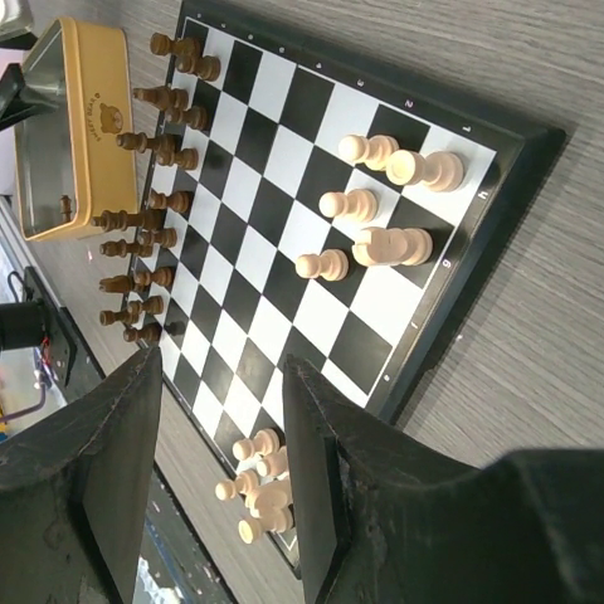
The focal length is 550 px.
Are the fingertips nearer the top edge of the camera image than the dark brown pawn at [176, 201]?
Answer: No.
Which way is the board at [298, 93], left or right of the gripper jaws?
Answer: Right.
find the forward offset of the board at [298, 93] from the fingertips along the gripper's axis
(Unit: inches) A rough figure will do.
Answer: It's 8 in.
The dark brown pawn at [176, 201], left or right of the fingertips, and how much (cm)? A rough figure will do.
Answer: 4 cm to the left to line up with the dark brown pawn at [176, 201].
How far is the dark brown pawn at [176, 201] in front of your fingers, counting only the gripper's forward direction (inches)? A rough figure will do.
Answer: 9 in.
